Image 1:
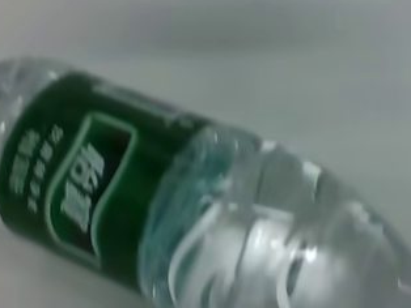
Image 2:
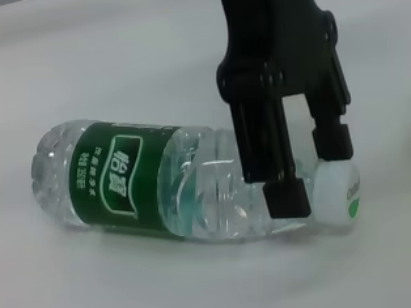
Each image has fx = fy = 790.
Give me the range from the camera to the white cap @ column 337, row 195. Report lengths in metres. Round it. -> 0.39
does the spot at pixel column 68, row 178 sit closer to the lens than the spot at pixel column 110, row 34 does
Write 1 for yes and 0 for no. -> 1
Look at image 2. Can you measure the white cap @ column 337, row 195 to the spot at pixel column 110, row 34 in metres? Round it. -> 0.37
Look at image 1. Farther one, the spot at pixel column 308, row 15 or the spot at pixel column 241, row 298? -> spot at pixel column 308, row 15
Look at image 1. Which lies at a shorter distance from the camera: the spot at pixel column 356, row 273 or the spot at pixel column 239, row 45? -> spot at pixel column 356, row 273
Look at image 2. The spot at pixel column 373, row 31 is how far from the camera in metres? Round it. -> 0.61
